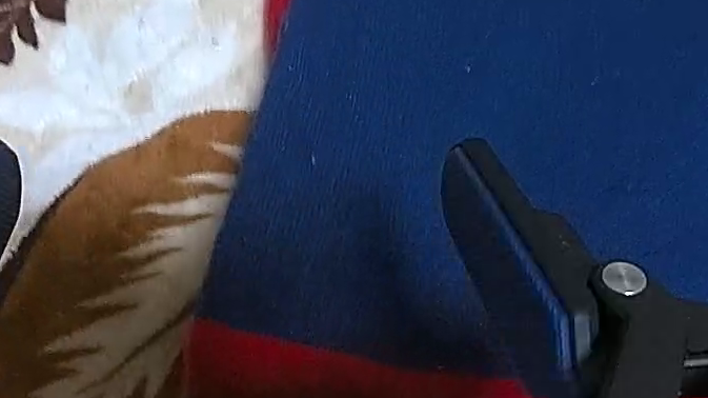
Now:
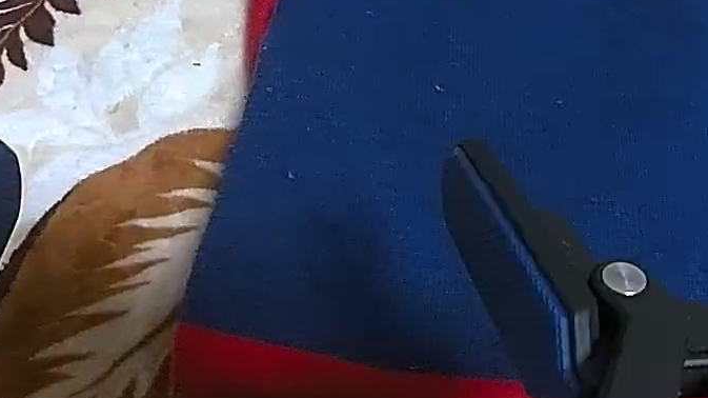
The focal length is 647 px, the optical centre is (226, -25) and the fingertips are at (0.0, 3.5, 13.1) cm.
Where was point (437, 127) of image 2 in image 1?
[462, 112]
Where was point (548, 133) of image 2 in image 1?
[580, 117]
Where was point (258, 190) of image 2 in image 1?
[276, 175]
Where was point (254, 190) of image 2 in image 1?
[272, 175]
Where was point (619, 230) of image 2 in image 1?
[649, 222]
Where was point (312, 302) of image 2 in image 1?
[330, 297]
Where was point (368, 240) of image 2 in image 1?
[386, 231]
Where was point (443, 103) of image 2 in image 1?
[470, 85]
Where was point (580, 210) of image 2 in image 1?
[613, 198]
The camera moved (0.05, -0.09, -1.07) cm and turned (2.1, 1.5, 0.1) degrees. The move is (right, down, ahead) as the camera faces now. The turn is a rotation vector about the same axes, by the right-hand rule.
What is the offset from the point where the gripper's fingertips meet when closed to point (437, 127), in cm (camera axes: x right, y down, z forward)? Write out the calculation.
In image 1: (462, 112)
Lens distortion: too large to triangulate
Depth ~ 18.8 cm
Right of the camera ~ 6.5 cm
Down from the camera ~ 4.7 cm
From the fingertips = (right, down, depth) - fingertips = (6.5, 4.7, 18.8) - (0.0, 3.5, 13.1) = (6.5, 1.2, 5.7) cm
Would closing now pinch that exact spot? no
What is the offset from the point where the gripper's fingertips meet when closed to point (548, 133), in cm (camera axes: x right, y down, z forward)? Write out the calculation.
In image 1: (580, 117)
Lens distortion: too large to triangulate
Depth ~ 17.9 cm
Right of the camera ~ 10.0 cm
Down from the camera ~ 4.9 cm
From the fingertips = (right, down, depth) - fingertips = (10.0, 4.9, 17.9) - (0.0, 3.5, 13.1) = (10.0, 1.4, 4.8) cm
Would closing now pinch that exact spot? no
